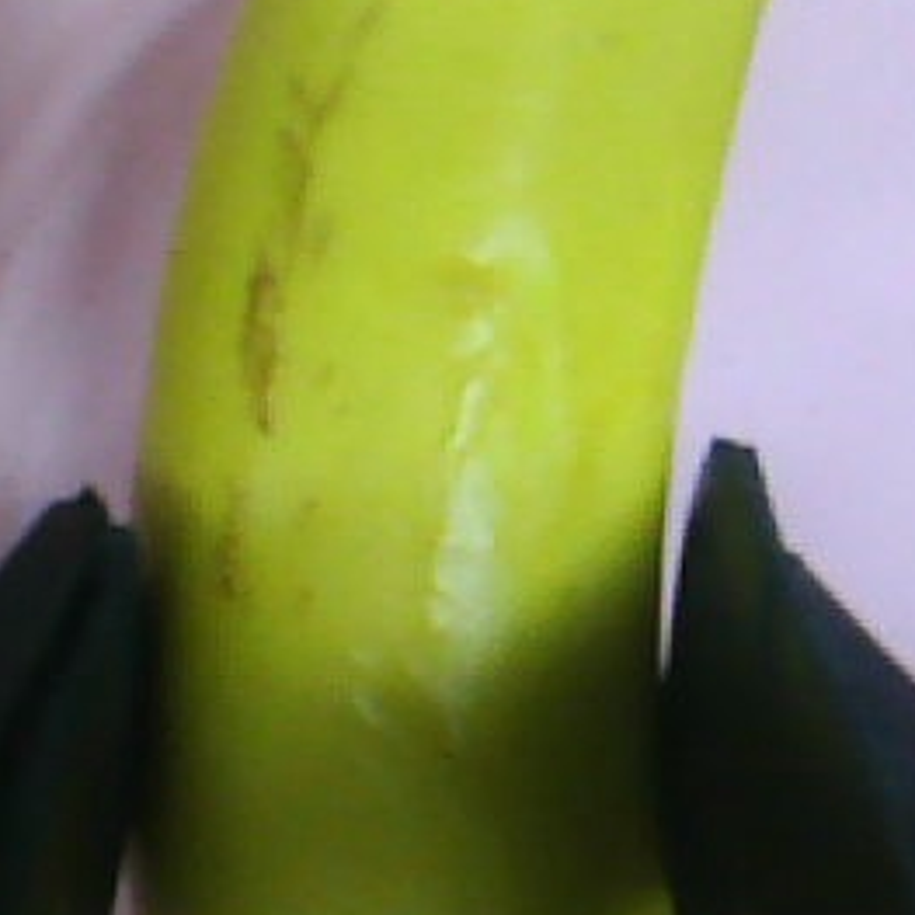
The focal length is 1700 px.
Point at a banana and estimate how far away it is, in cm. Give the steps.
Pixel: (426, 307)
Opposite edges: (164, 295), (682, 357)
Apparent span = √((682 − 164)² + (357 − 295)²) = 522 px
True span ≈ 3.6 cm
Depth = focal length × true span / apparent span = 1700 × 3.6 / 522 = 11.7 cm
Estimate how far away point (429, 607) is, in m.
0.108
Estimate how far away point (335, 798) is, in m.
0.108
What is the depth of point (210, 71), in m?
0.164
